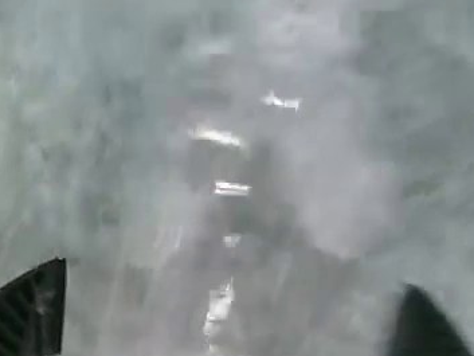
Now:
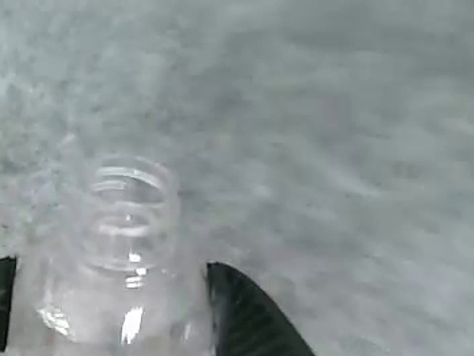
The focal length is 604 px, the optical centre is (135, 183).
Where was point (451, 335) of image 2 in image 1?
out of view
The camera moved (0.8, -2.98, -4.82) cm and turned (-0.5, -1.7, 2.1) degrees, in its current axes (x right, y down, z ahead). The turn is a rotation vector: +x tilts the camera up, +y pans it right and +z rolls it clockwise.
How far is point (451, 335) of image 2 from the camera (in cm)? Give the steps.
Match in image 1: out of view, so can't triangulate
Depth by eye ≈ 18.4 cm
